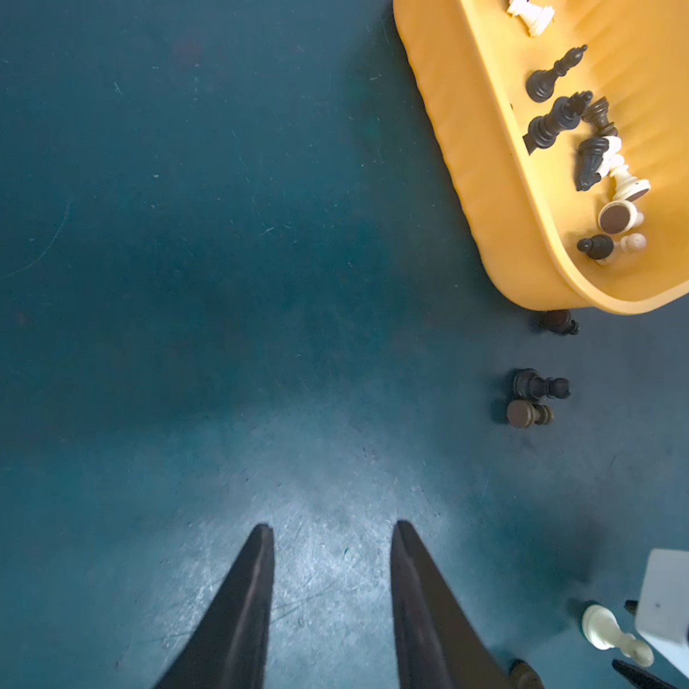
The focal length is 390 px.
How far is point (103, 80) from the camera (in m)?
0.193
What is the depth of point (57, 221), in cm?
18.0
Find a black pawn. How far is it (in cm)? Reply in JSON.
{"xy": [540, 82], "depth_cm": 25.5}
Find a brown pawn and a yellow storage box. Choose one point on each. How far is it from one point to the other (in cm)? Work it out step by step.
Brown pawn: at (528, 414), depth: about 22.2 cm
Yellow storage box: at (651, 63), depth: about 24.7 cm
Offset in the image plane: about 22.6 cm
Depth offset = 24.7 - 22.2 = 2.5 cm
Straight-line distance = sqrt(offset in the image plane^2 + depth offset^2) = sqrt(22.6^2 + 2.5^2) = 22.7 cm
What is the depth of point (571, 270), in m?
0.176
